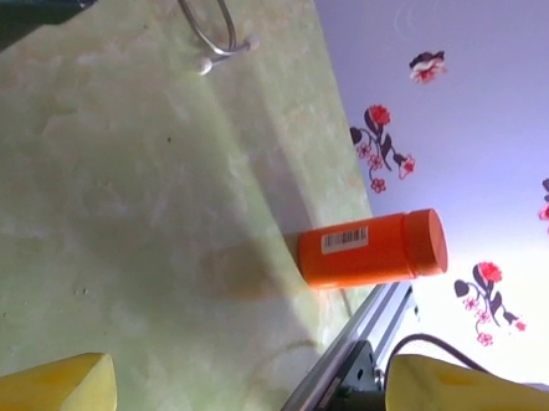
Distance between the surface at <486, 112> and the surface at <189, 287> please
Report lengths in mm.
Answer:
My estimate is 467mm.
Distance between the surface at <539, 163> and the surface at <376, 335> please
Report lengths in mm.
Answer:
My estimate is 283mm.
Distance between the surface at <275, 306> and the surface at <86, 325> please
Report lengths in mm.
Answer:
My estimate is 171mm.
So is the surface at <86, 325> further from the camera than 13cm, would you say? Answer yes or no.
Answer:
Yes.
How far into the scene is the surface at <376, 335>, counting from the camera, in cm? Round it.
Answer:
It's about 53cm away.
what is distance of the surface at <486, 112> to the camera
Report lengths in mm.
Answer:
The surface at <486, 112> sits about 600mm away.
